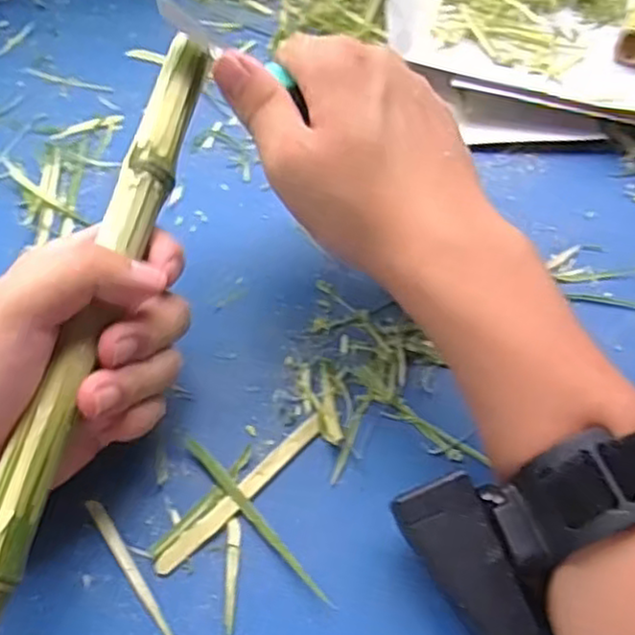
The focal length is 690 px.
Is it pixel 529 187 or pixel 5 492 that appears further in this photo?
pixel 529 187

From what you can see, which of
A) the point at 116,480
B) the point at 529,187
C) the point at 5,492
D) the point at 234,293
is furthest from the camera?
the point at 529,187

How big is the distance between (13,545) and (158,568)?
0.067 m

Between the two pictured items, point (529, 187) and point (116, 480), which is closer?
point (116, 480)

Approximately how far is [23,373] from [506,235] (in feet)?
0.621

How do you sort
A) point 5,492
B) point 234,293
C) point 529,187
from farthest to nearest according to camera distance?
point 529,187 > point 234,293 > point 5,492

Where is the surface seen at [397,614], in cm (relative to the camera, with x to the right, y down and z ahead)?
(3.3, 12.2, 26.6)

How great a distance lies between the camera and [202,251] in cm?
37.7

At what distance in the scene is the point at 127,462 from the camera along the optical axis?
0.987ft

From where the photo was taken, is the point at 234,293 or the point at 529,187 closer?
the point at 234,293

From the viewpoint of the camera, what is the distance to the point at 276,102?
0.298m

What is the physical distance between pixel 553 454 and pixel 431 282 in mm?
79

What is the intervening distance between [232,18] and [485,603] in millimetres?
414

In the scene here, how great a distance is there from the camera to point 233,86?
0.303 m

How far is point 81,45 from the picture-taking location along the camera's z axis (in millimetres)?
466

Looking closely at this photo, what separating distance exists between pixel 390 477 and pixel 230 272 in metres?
0.139

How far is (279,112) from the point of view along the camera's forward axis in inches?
11.58

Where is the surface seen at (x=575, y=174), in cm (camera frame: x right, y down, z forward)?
(15.3, -8.2, 42.9)

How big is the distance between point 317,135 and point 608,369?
0.144 metres

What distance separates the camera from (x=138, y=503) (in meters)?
0.290

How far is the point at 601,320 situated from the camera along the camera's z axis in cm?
36.7

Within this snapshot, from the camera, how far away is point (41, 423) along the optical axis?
9.55 inches

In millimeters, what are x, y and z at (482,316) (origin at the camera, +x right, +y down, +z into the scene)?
(62, 1, 262)
